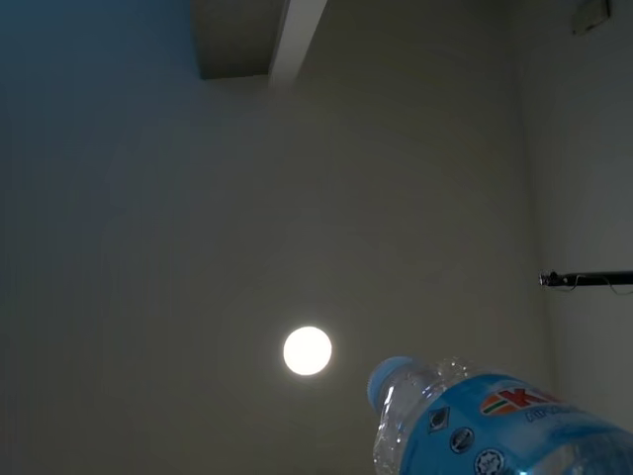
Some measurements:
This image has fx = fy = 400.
### From where the camera is, is the spot at pixel (111, 395) the more distant one compared to the spot at pixel (611, 436)?
yes

### the depth at the spot at pixel (532, 392) (inches)?
about 3.6 inches

### From where this photo was taken, how far away is the spot at pixel (582, 423) (inches)?
about 3.6 inches

### how far the spot at pixel (611, 436) from the spot at pixel (532, 392)
[inches]
about 0.8 inches

### Next, the distance between the spot at pixel (111, 395) and the spot at pixel (582, 423). [inches]
about 33.4 inches

